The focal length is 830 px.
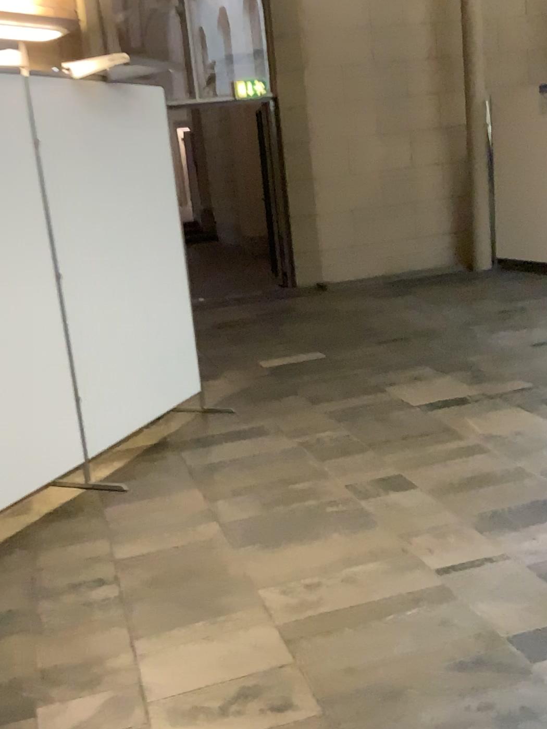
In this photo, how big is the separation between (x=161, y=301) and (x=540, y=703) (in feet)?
10.4

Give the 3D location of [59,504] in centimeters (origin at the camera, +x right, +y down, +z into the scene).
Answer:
(-100, 65, 387)

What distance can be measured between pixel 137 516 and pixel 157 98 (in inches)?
94.3

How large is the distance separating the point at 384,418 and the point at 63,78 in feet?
7.88

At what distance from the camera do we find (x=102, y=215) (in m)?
4.20

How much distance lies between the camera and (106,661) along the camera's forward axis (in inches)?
102

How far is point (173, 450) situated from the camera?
175 inches

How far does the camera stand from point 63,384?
392cm

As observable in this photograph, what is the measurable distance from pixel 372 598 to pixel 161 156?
9.61 feet

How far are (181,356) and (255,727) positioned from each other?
297cm

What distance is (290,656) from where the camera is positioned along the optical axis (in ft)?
8.24

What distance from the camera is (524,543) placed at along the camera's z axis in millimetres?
3039

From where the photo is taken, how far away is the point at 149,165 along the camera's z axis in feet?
15.2

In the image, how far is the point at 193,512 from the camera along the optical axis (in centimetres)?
364

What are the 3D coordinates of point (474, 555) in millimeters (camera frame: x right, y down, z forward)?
(720, 687, 2993)

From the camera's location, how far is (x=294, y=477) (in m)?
3.90

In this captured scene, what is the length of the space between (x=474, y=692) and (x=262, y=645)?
0.66m

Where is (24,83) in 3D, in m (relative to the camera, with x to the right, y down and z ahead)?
(-1.10, -1.25, 3.66)
